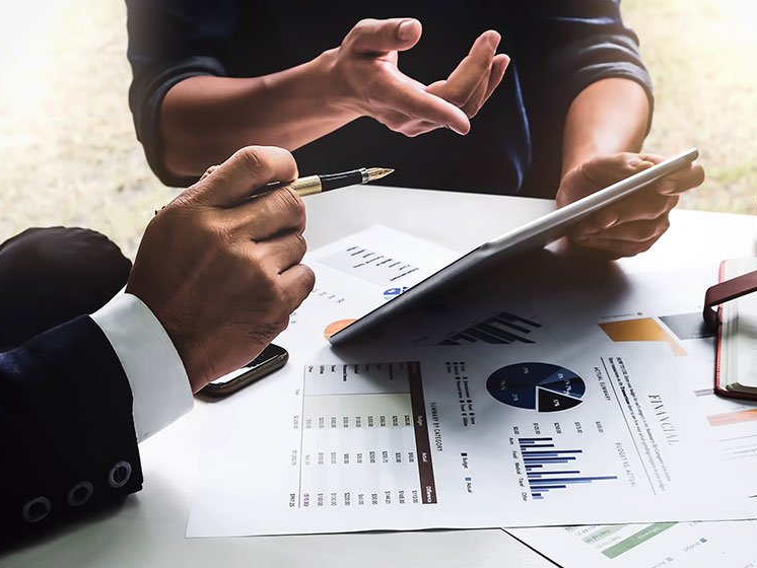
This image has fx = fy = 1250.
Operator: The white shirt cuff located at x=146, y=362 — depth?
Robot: 25.1 in
